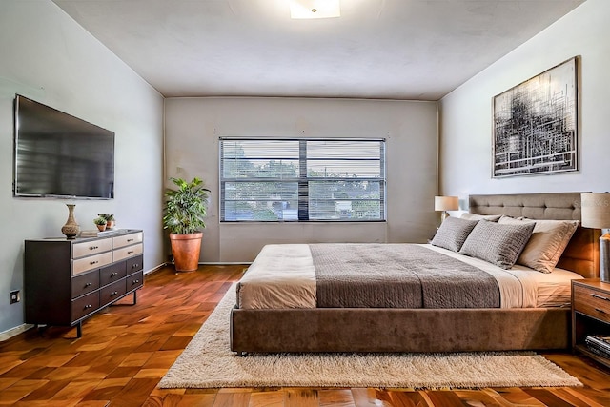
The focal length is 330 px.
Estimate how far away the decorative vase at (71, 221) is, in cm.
271.3
